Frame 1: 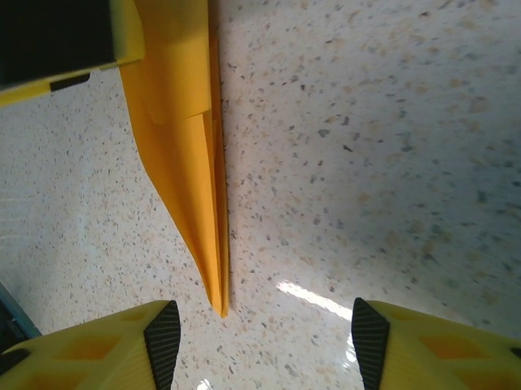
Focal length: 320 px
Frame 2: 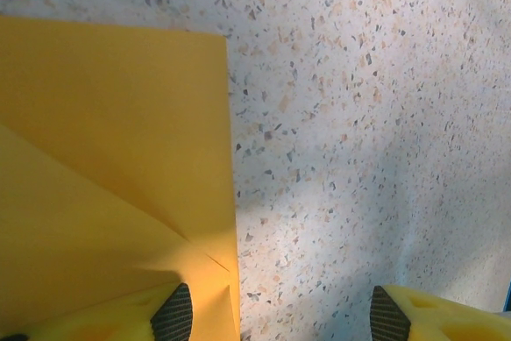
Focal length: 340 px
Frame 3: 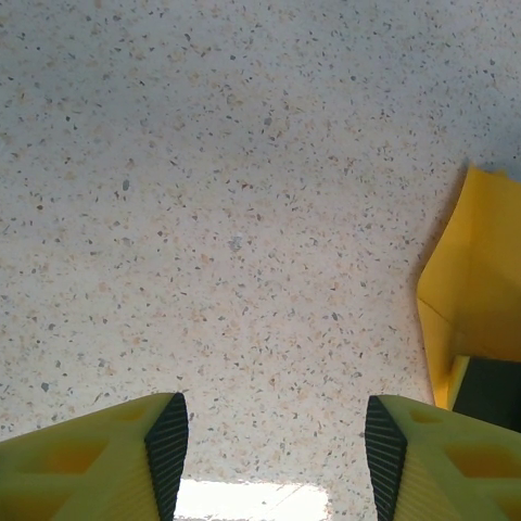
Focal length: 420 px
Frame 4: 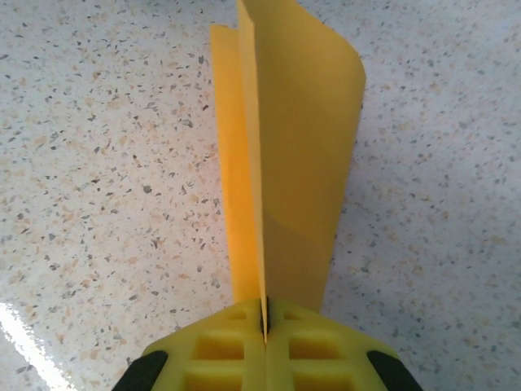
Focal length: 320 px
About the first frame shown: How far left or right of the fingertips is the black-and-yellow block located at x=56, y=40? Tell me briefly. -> About 6.0 cm to the left, I think.
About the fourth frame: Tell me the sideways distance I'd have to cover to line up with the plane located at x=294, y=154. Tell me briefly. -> Just about 1.3 cm to the right.
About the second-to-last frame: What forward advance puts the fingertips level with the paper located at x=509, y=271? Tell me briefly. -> 17.2 cm forward.
